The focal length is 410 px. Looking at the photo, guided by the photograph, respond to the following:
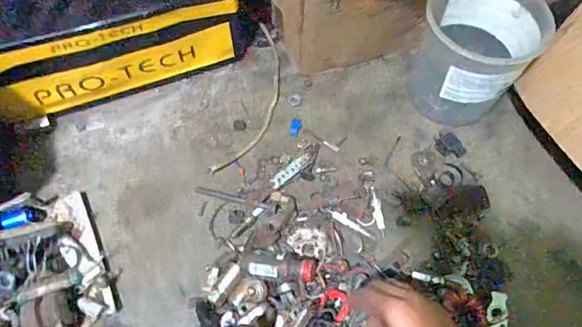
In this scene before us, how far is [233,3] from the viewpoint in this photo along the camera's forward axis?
0.65 m

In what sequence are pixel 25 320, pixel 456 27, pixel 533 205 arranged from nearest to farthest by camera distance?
pixel 25 320, pixel 533 205, pixel 456 27

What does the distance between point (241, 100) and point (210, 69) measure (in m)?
0.09

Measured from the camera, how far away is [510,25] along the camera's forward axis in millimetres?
642

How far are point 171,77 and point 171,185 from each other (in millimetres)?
200

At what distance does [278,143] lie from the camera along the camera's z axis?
0.66m

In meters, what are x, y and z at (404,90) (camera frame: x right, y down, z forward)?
(0.197, -0.126, 0.717)

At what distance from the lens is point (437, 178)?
0.63 metres

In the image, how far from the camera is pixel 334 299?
529mm

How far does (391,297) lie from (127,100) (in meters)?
0.54

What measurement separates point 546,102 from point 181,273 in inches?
22.56

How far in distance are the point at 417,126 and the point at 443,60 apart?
0.12 m

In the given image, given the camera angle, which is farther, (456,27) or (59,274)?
(456,27)

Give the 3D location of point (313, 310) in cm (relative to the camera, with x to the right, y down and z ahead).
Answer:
(2.8, 18.5, 52.2)

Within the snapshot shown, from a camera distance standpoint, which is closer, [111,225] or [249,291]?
[249,291]

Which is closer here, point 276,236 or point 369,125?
point 276,236

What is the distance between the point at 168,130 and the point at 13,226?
0.26 metres

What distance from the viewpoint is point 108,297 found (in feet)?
1.76

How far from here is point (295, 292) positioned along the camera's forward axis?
532mm

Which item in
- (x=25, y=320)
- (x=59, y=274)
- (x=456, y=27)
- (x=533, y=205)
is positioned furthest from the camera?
(x=456, y=27)

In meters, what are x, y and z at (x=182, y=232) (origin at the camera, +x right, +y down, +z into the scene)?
(-0.156, 0.100, 0.598)

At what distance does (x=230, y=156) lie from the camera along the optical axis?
0.66 m

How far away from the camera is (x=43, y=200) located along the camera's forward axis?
0.59 m
